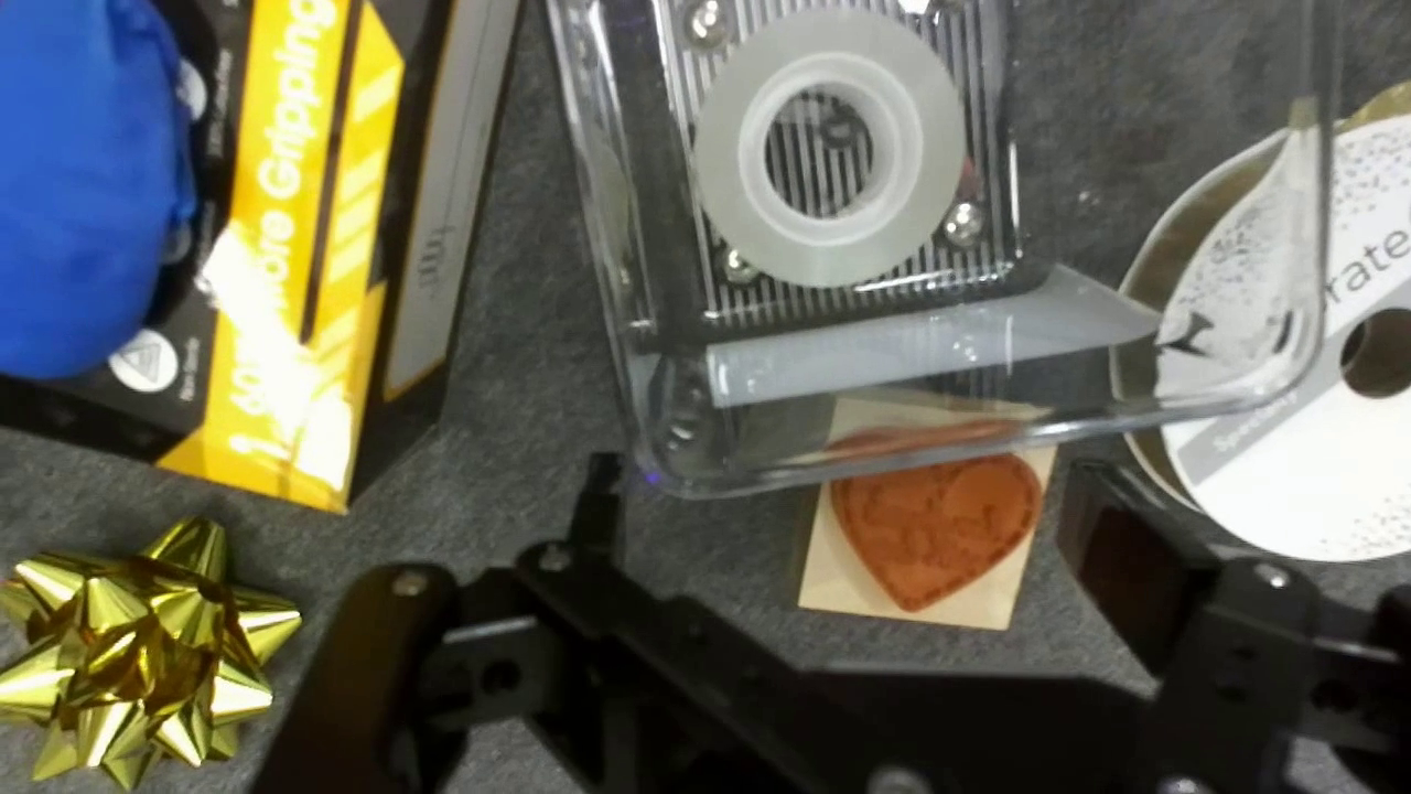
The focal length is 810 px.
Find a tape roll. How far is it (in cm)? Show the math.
Pixel: (840, 51)
Edges: (695, 158), (964, 137)
Apparent size = √((964 − 695)² + (158 − 137)²) = 270 px
Real size ≈ 5.3 cm
Depth = focal length × real size ÷ apparent size = 810 × 5.3 ÷ 270 = 15.9 cm
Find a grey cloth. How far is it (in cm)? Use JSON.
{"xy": [472, 500], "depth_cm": 20.4}
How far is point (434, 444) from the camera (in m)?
0.20
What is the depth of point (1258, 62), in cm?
18.0
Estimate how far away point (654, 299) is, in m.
0.18
